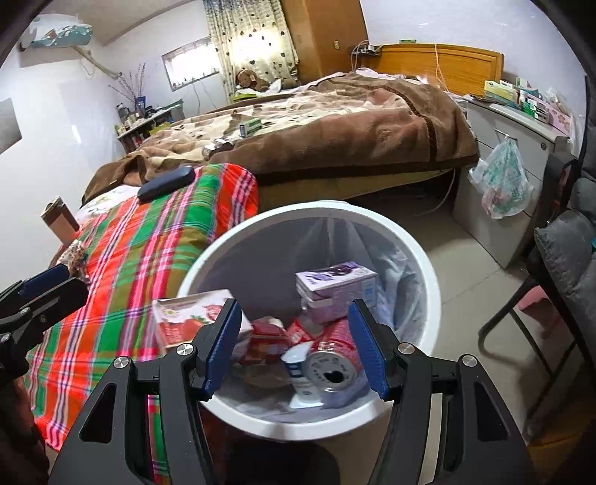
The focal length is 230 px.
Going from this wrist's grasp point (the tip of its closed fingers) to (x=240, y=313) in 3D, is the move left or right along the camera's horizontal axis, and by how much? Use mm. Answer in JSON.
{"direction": "left", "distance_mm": 27}

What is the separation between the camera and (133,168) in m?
0.797

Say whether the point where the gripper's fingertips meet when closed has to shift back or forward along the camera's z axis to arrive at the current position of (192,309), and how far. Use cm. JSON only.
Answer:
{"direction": "forward", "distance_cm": 3.6}

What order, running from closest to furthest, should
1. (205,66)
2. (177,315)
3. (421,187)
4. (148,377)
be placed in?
1. (148,377)
2. (177,315)
3. (421,187)
4. (205,66)

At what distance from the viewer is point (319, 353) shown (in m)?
0.169

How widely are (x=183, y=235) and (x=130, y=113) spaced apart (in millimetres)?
2753

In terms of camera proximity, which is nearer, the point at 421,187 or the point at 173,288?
the point at 173,288

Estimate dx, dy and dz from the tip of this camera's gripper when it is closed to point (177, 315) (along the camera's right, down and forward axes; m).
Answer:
(-0.087, 0.014, 0.025)

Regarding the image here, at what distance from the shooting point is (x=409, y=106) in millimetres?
677

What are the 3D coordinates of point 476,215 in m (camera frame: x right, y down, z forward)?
(0.739, -0.130, 0.692)

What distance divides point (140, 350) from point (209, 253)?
128 millimetres

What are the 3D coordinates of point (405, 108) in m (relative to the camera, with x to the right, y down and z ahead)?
(0.417, -0.514, 0.657)

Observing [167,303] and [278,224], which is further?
[278,224]

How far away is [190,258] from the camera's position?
26.0cm

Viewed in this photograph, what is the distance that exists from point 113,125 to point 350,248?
2711 mm

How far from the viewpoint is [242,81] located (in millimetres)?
1959

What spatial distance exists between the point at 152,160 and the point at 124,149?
173.2 cm

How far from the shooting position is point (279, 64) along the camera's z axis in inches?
76.17

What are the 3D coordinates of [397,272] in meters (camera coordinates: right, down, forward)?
(0.105, 0.024, 0.212)

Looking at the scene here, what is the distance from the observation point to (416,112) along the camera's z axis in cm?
66.2

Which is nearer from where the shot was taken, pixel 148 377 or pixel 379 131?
pixel 148 377

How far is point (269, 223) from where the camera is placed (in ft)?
0.881

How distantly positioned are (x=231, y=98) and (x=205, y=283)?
8.362ft

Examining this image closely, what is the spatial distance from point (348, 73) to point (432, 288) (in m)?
1.898

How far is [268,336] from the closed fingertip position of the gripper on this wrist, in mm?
117

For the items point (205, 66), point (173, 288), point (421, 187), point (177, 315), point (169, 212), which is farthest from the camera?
point (205, 66)

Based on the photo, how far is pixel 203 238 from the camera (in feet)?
0.977
